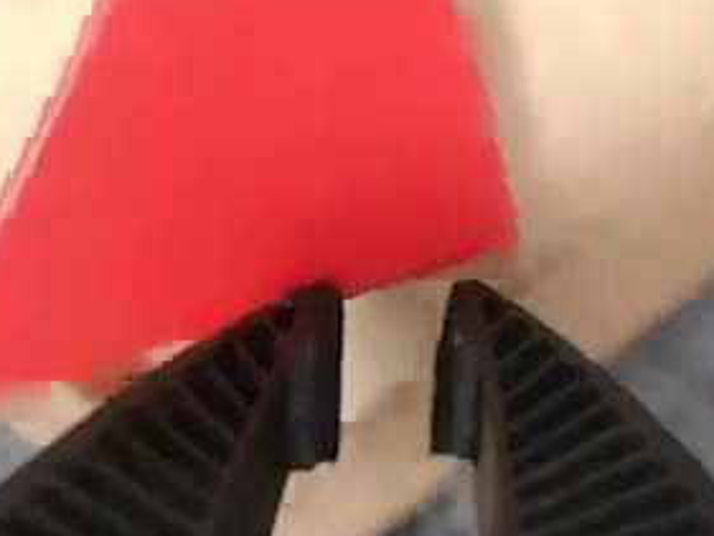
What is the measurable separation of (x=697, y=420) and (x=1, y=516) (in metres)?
0.088

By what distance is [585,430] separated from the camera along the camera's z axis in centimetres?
10.5

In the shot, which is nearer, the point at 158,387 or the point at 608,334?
the point at 158,387

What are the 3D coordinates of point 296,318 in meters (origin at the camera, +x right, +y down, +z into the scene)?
(-0.006, 0.005, 0.118)

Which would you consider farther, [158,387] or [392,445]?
[392,445]

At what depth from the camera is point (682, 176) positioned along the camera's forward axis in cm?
12.8

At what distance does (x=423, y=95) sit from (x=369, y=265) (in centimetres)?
2.1

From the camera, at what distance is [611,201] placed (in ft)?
0.431

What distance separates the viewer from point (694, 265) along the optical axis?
12.6 cm

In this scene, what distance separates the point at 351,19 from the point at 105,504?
53 millimetres

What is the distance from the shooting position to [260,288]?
0.132m

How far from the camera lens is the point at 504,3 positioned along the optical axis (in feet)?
0.396

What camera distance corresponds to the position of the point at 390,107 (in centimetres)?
12.2

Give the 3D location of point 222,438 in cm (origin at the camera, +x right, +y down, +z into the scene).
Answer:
(-1.2, 1.5, 10.4)

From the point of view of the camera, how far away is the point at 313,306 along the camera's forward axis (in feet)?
0.404

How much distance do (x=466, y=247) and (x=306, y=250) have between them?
18 mm

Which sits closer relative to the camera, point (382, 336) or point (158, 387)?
point (158, 387)

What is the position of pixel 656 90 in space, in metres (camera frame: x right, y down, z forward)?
(0.033, -0.019, 0.124)

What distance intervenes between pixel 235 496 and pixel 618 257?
5.0 cm

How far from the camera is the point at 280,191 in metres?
0.126
